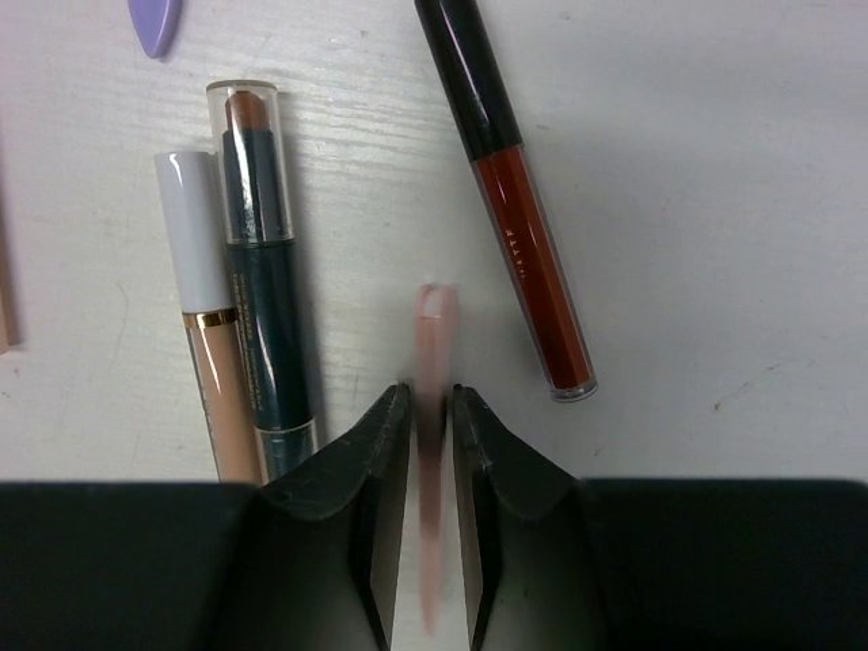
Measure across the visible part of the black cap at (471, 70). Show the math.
Real span ≈ 1.3 cm
Edges: (443, 81), (495, 63)
Apparent span = √((495 − 443)² + (81 − 63)²) = 55 px
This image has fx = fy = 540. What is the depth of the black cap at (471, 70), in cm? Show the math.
Depth = focal length × real span / apparent span = 540 × 1.3 / 55 = 12.8 cm
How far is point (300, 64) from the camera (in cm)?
12.8
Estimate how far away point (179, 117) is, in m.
0.132
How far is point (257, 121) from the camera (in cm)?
12.3
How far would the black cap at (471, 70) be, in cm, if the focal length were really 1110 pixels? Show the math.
Depth = focal length × real span / apparent span = 1110 × 1.3 / 55 = 26.2 cm
